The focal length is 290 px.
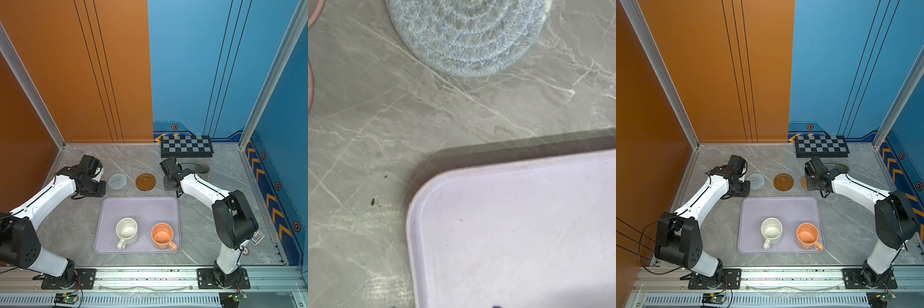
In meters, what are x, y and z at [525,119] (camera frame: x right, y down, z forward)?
(0.042, -0.021, 0.199)

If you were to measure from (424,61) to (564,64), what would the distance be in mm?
91

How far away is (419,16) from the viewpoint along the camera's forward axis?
0.581 feet

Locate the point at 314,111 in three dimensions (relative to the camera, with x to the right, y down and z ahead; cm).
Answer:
(-9.4, -2.5, 18.2)

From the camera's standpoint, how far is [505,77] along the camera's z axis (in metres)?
0.194

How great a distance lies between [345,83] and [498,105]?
0.325ft

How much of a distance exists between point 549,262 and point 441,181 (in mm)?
95

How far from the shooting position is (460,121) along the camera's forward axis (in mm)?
194

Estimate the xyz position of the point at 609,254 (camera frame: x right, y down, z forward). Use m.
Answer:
(0.105, 0.067, 0.216)

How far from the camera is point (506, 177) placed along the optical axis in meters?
0.198

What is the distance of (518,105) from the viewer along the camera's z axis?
19.7cm

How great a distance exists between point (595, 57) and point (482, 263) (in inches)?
5.89

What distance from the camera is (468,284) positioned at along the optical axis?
0.674ft

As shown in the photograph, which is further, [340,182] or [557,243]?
[557,243]

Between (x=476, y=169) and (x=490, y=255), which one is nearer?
(x=476, y=169)

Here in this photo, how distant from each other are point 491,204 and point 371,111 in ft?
0.320

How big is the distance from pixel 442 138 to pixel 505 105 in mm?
46

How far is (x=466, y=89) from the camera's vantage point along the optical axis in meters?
0.191

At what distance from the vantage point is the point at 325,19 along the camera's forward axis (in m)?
0.176

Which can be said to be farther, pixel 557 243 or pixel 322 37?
pixel 557 243

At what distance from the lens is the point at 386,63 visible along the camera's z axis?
18.4 cm
